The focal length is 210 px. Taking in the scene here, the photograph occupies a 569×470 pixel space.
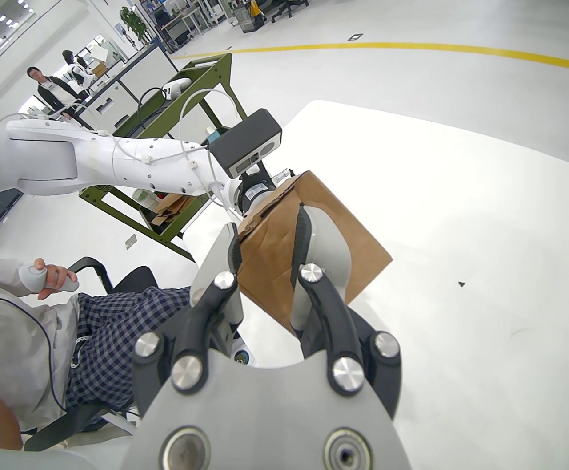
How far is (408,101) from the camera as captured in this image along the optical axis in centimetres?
130.4

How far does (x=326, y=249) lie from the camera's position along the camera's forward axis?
0.320 feet

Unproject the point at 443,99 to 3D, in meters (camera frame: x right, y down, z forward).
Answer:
(1.009, -0.762, 1.205)

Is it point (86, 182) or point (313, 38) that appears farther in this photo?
point (313, 38)

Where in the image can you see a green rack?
(200, 63)

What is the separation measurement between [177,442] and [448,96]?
1.77 metres

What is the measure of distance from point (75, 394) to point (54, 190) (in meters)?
0.51

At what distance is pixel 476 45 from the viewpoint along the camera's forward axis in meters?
1.28

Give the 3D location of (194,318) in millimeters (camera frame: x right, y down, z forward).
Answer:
(-29, 32, 72)

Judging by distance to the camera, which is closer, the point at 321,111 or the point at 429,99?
the point at 321,111

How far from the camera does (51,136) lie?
27.7cm

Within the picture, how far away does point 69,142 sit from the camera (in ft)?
0.96

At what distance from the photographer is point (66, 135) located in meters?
0.29

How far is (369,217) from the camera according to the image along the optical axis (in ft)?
1.34

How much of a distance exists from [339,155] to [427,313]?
378mm

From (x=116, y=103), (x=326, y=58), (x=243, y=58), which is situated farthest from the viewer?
(x=243, y=58)

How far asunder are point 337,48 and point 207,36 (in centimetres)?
386.3

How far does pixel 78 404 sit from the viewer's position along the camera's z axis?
1.478ft
